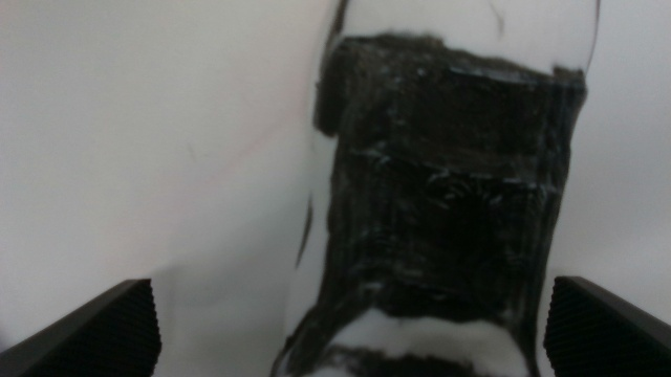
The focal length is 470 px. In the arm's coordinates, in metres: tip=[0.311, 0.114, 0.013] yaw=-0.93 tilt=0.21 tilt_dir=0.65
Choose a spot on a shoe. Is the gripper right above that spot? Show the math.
Shoe: pixel (440, 199)
Where the gripper would land: (357, 318)
Offset right in the image ≈ 0.015 m
Offset up in the image ≈ 0.034 m
Image right, in the arm's axes = (cos(yaw), sin(yaw)) = (cos(-0.93), sin(-0.93)) = (0.598, -0.802)
Image up, in the arm's axes = (-sin(yaw), cos(yaw)) = (0.802, 0.598)
Move = offset right × image right + offset up × image up = 0.015 × (0.598, -0.802) + 0.034 × (0.802, 0.598) = (0.036, 0.008) m
New position = tip + move = (0.311, 0.114) + (0.036, 0.008) = (0.347, 0.122) m
Distance to move = √(0.036² + 0.008²) = 0.037 m
Lined up (within 0.02 m)? 0.037 ≥ 0.02, so no
